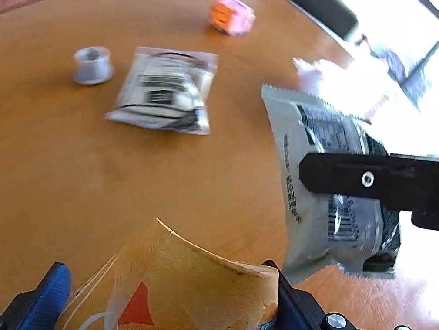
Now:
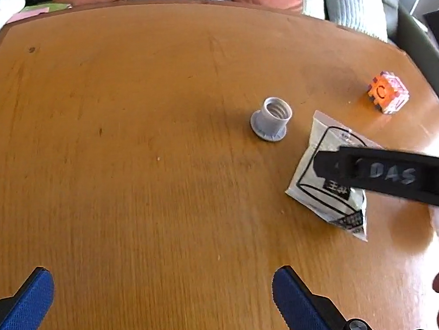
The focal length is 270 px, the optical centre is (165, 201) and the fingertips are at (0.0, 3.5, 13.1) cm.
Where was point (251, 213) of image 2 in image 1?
[81, 145]
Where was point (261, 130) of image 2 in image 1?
[82, 78]
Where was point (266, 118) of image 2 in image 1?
[82, 66]
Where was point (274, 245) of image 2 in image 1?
[108, 164]
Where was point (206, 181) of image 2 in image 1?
[36, 133]
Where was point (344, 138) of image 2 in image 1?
[171, 60]
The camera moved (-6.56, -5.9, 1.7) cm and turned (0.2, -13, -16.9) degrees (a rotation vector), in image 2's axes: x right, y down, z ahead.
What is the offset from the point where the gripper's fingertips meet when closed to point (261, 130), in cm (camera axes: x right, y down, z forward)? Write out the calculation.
In image 1: (82, 78)
Lens distortion: too large to triangulate
Estimated depth ≈ 20.4 cm
Right of the camera ≈ 7.8 cm
Down from the camera ≈ -5.8 cm
Offset = (right, down, depth) - fingertips = (7.8, -5.8, 20.4) - (0.0, 3.5, 13.1) = (7.8, -9.3, 7.3) cm
Between the fingers? no
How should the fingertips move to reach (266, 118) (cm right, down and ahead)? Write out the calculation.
In image 1: (82, 66)
Lens distortion: too large to triangulate
Estimated depth ≈ 19.2 cm
Right of the camera ≈ 7.8 cm
Down from the camera ≈ -6.5 cm
Offset = (right, down, depth) - fingertips = (7.8, -6.5, 19.2) - (0.0, 3.5, 13.1) = (7.8, -10.0, 6.1) cm
Between the fingers? no
